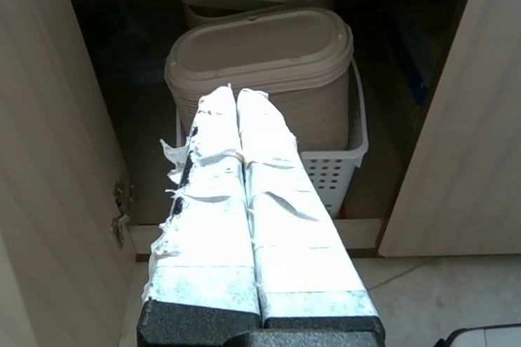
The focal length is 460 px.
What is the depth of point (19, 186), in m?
0.408
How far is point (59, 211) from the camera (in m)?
0.487
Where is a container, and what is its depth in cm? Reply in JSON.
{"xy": [279, 52], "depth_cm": 56.3}
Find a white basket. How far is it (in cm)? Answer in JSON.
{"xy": [329, 165], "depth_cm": 62.3}
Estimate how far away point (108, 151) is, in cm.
64.8
